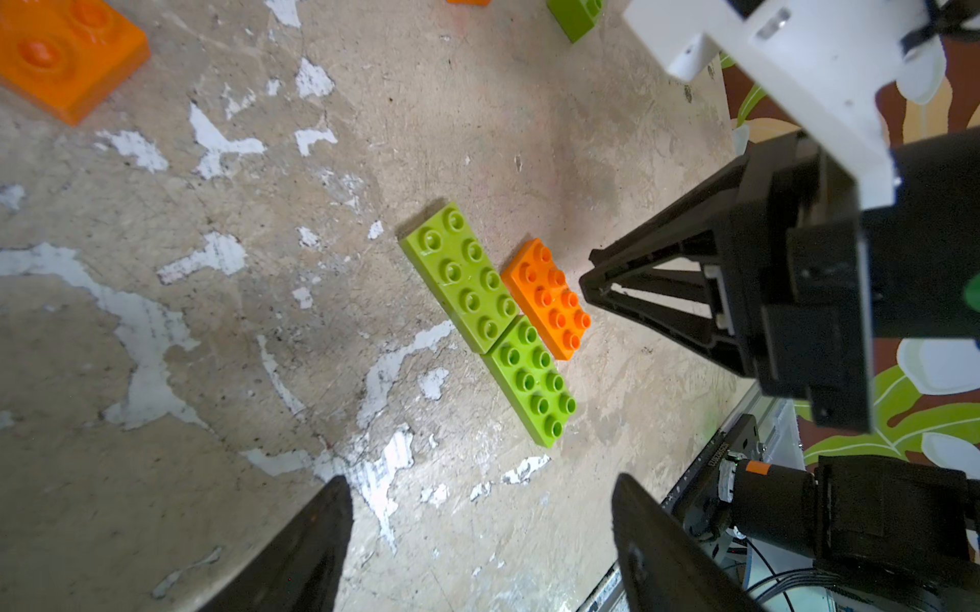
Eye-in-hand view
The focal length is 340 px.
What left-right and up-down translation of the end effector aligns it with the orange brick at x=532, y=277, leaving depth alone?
1.0 inches to the right, then 0.5 inches up
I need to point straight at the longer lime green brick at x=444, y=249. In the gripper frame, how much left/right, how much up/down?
0.7 inches to the left, then 1.5 inches up
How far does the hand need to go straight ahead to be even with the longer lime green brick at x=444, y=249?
around 3.4 inches
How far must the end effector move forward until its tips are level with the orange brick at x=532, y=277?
around 4.5 inches
